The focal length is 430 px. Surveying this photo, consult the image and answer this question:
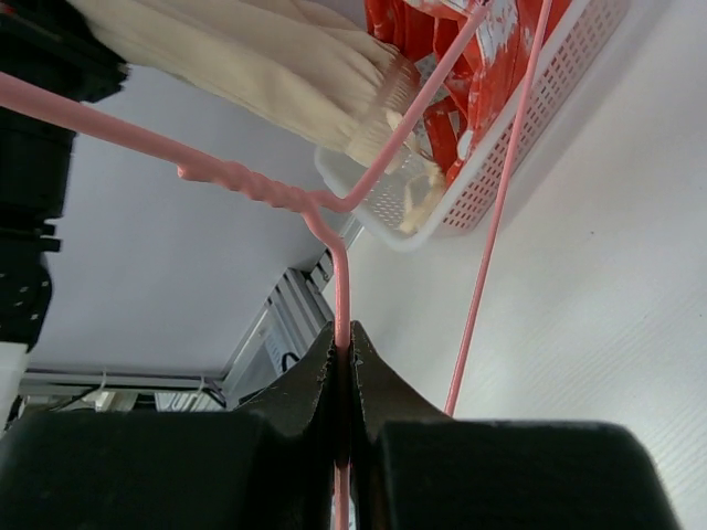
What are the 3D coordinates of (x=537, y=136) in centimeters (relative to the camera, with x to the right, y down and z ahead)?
(19.2, -13.8, 44.9)

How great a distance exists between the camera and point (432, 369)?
501 millimetres

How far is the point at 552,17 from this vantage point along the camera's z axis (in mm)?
353

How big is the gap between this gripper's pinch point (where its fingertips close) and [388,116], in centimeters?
27.0

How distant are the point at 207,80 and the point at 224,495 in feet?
1.268

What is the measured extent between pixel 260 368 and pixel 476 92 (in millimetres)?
608

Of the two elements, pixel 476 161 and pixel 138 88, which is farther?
pixel 138 88

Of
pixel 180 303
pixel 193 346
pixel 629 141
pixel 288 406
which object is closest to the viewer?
pixel 288 406

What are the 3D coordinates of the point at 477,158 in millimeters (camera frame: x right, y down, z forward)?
(110, -97, 381)

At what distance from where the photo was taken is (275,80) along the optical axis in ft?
1.191

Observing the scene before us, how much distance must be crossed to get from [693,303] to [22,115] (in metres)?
0.496

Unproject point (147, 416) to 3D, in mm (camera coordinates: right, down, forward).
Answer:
(-16, 12, 34)

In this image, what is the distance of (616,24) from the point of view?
411mm

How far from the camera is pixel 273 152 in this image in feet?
2.045

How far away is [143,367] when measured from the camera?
77.2 centimetres

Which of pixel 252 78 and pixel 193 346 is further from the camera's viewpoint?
pixel 193 346

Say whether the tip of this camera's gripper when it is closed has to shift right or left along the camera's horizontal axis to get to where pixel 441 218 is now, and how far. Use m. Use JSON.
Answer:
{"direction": "right", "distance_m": 0.085}

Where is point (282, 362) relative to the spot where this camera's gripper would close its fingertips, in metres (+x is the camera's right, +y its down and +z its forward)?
(-0.115, 0.137, 0.576)

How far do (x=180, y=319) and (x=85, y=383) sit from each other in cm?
18.1

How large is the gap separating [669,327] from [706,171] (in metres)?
0.127

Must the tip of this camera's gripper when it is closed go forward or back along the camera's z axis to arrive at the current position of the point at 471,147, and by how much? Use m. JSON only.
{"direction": "forward", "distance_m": 0.229}

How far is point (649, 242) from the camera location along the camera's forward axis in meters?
0.360

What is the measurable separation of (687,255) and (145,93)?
0.571 meters

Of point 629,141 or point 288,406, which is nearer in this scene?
point 288,406

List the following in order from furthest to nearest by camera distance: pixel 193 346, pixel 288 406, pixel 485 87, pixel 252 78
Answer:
pixel 193 346 > pixel 252 78 > pixel 485 87 > pixel 288 406

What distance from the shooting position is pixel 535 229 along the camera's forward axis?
43.9 centimetres

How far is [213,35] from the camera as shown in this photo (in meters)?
0.340
